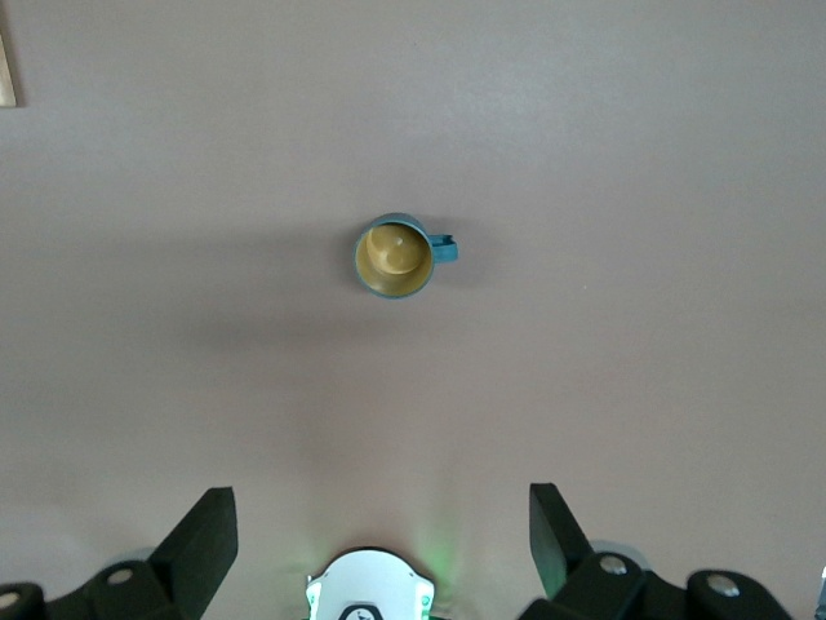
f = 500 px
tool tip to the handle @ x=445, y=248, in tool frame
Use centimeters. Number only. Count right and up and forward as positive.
4, 8, 37
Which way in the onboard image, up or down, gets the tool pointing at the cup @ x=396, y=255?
up
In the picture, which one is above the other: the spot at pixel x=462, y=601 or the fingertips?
the fingertips
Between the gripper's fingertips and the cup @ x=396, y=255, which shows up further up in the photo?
the cup @ x=396, y=255
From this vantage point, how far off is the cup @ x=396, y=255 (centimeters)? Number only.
59
